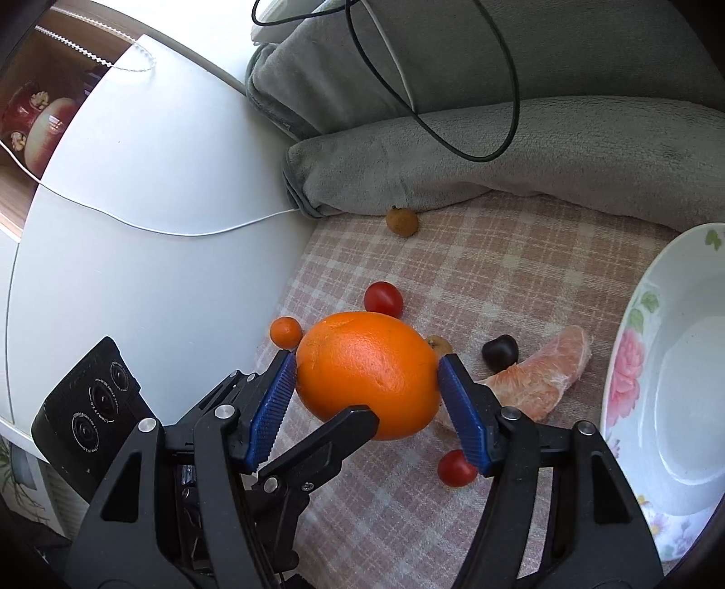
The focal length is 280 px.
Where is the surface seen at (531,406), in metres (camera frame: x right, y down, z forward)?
(0.085, 0.061, 0.114)

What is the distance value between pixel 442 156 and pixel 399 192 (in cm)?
6.6

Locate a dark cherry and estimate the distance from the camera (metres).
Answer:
(499, 352), 0.148 metres

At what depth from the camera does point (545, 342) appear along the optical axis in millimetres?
143

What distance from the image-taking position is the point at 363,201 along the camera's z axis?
0.289 metres

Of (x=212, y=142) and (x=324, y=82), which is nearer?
(x=324, y=82)

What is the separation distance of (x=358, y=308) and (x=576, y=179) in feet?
0.693

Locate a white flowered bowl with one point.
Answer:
(635,385)

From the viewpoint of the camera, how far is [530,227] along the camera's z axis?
0.579 feet

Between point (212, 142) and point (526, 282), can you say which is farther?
point (212, 142)

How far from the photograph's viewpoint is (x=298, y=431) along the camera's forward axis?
24.6cm

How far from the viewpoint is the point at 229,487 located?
4.6 cm

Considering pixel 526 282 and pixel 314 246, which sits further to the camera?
pixel 314 246

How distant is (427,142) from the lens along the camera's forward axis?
19.9cm

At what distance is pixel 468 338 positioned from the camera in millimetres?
180

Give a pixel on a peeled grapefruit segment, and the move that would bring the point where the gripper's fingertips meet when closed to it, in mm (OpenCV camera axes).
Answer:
(539, 376), offset (91, 11, -9)

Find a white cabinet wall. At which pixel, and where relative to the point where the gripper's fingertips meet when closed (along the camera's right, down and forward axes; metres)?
[136, 227], offset (-0.269, -0.106, 0.113)

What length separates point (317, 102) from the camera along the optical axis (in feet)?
0.830

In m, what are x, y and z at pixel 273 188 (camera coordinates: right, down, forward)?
(-0.124, -0.132, 0.351)

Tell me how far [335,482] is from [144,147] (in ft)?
1.345

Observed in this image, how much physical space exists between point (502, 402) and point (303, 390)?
10.2 centimetres
